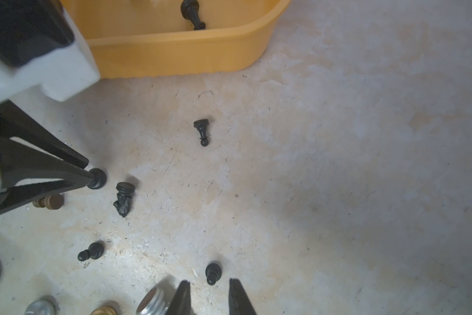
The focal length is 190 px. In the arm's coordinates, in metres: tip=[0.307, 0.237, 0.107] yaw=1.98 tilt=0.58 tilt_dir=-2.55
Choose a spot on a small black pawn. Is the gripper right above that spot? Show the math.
Small black pawn: pixel (201, 124)
Going straight down, the gripper lands at: (222, 237)
Offset right in the picture ≈ -0.021 m
Offset up in the picture ≈ 0.101 m
Picture right, in the arm's axes = (cos(yaw), sin(yaw)) = (cos(1.98), sin(1.98)) = (-0.398, 0.917)
Picture up, in the arm's axes = (-sin(yaw), cos(yaw)) = (-0.917, -0.398)
Move = offset right · picture right + offset up · picture up = -0.021 · (-0.398, 0.917) + 0.101 · (-0.917, -0.398) = (-0.084, -0.059) m
Goal = tip + move = (0.307, 0.237) + (-0.084, -0.059) = (0.223, 0.178) m
Distance to move = √((-0.084)² + (-0.059)²) = 0.103 m
Lined up (within 0.02 m)? 0.103 ≥ 0.02, so no
